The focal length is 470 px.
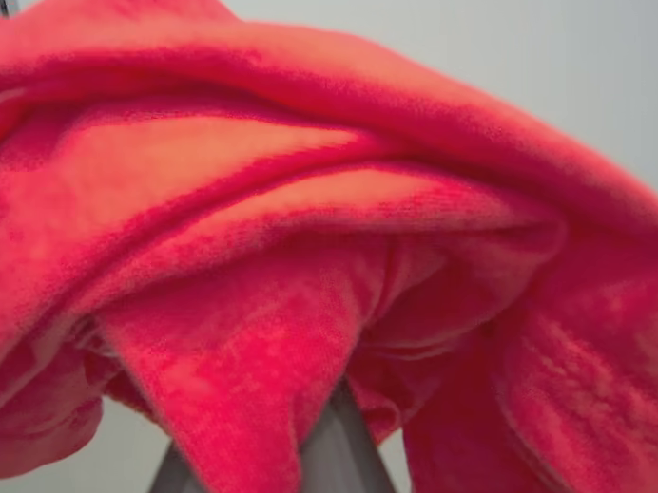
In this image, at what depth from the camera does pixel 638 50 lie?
0.478 m

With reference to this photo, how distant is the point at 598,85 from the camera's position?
0.500 m

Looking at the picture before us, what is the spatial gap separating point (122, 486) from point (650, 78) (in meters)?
0.756

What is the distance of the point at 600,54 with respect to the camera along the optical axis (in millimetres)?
487

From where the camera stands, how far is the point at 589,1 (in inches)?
18.52

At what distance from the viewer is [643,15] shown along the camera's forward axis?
464mm

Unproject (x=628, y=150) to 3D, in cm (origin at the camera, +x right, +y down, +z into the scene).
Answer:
(30.0, -9.7, 52.0)

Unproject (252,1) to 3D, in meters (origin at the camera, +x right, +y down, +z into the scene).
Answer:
(-0.091, -0.292, 0.549)

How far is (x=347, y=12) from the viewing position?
0.530 metres

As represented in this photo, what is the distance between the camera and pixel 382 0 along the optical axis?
1.689ft

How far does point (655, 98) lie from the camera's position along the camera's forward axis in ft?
1.614

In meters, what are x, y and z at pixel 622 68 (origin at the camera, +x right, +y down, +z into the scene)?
(0.278, -0.170, 0.488)

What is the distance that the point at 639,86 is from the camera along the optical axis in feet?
1.612
